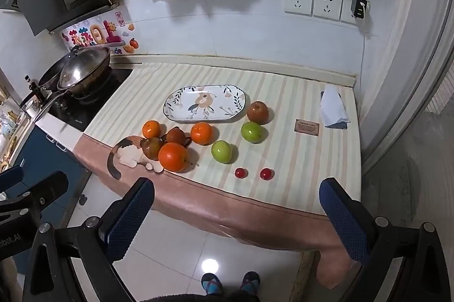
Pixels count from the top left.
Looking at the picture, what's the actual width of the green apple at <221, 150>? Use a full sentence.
The width across the green apple at <221, 150> works out to 53 millimetres.
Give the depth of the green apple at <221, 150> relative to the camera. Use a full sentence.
The camera sees the green apple at <221, 150> at a depth of 495 millimetres.
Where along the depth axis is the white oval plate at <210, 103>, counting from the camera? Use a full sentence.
The white oval plate at <210, 103> is at a depth of 658 millimetres.
